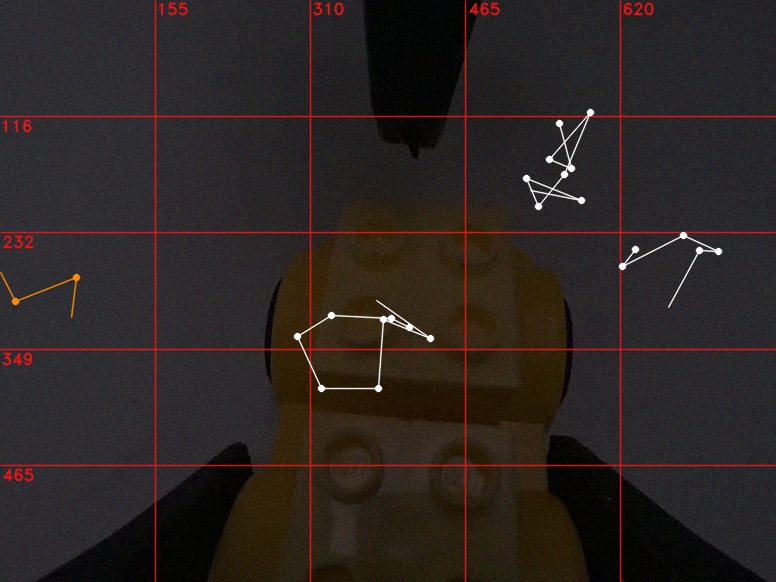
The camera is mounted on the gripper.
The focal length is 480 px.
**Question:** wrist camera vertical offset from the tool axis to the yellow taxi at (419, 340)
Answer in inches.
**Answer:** 1.3 in up

